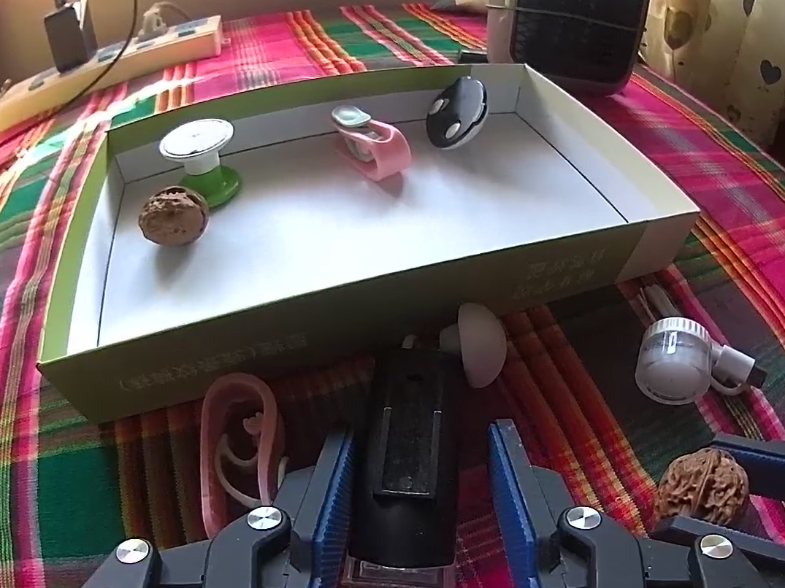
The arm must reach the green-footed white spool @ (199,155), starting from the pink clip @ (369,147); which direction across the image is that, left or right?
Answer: Left
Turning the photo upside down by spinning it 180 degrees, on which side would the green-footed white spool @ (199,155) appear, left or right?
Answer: Right
